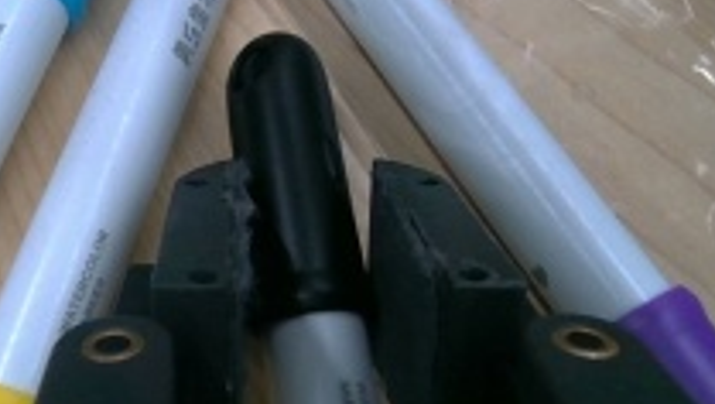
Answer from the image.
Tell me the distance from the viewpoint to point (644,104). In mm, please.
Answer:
about 135 millimetres
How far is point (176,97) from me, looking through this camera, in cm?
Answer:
about 11.2 centimetres
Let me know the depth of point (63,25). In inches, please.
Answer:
about 4.5 inches
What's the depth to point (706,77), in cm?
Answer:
about 13.9 centimetres
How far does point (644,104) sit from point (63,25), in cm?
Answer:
about 9.9 centimetres
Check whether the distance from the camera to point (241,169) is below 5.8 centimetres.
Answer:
no
